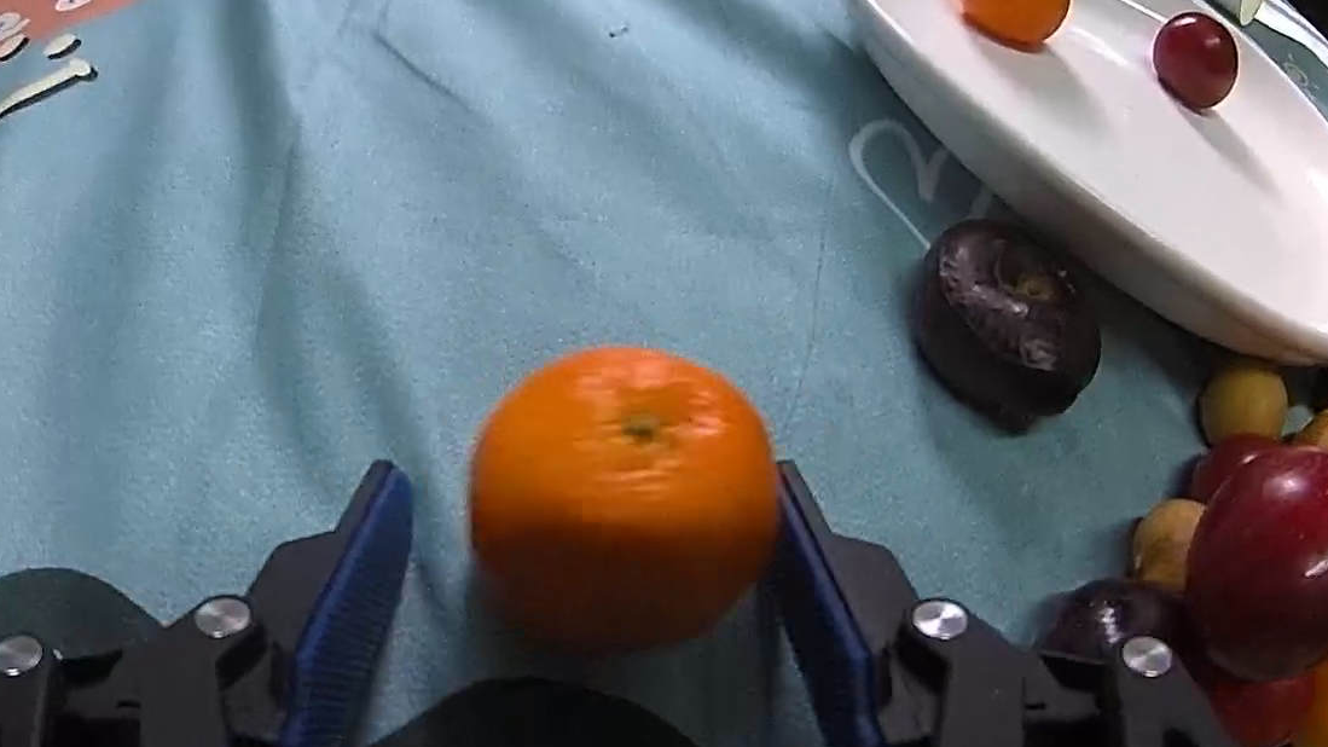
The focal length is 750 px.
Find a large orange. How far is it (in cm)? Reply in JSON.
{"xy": [626, 474], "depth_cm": 9.1}
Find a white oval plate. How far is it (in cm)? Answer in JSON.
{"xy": [1123, 179], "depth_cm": 18.6}
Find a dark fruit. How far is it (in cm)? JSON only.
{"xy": [1196, 59], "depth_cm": 21.3}
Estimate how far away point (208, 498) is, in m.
0.11
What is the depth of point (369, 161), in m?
0.17
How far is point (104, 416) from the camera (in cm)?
12.0
